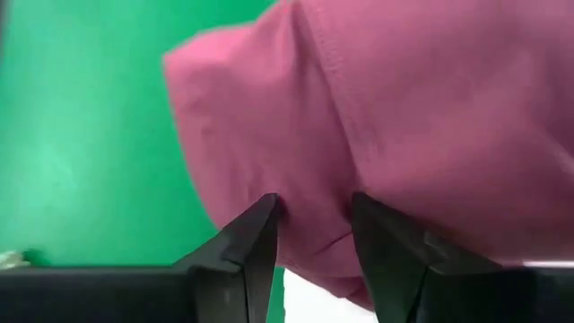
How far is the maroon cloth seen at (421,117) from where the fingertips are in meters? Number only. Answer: 0.050
